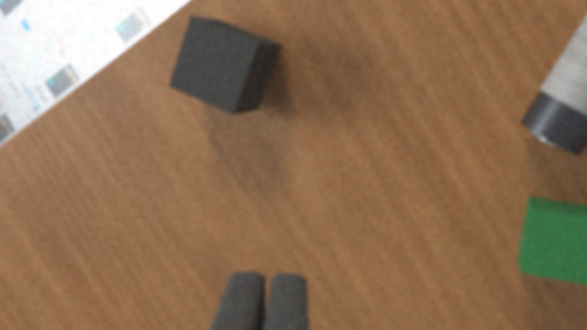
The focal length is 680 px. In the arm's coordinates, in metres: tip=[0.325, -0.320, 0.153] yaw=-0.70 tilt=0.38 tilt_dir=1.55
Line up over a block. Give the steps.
Block: at (560, 239)
Spot straight below the gripper: (414, 147)
Gap right in the image ≈ 0.059 m
Gap up in the image ≈ -0.028 m
Image right, in the arm's axes = (cos(yaw), sin(yaw)) = (cos(-0.70), sin(-0.70)) = (0.765, -0.644)
Image up, in the arm's axes = (-sin(yaw), cos(yaw)) = (0.644, 0.765)
Move = gap right × image right + gap up × image up = 0.059 × (0.765, -0.644) + (-0.028) × (0.644, 0.765) = (0.027, -0.059) m
Target = tip + move = (0.325, -0.320) + (0.027, -0.059) = (0.352, -0.379) m
Length of the move = √(0.027² + (-0.059)²) = 0.065 m
Lined up already (within 0.02 m)? 0.065 ≥ 0.02, so no
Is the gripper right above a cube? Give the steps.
Cube: at (224, 64)
Spot straight below the gripper: (414, 147)
Gap right in the image ≈ -0.075 m
Gap up in the image ≈ 0.033 m
Image right, in the arm's axes = (cos(yaw), sin(yaw)) = (cos(-0.70), sin(-0.70)) = (0.765, -0.644)
Image up, in the arm's axes = (-sin(yaw), cos(yaw)) = (0.644, 0.765)
Move = gap right × image right + gap up × image up = -0.075 × (0.765, -0.644) + 0.033 × (0.644, 0.765) = (-0.036, 0.074) m
Target = tip + move = (0.325, -0.320) + (-0.036, 0.074) = (0.289, -0.246) m
Length of the move = √((-0.036)² + 0.074²) = 0.082 m
Lined up (within 0.02 m)? 0.082 ≥ 0.02, so no
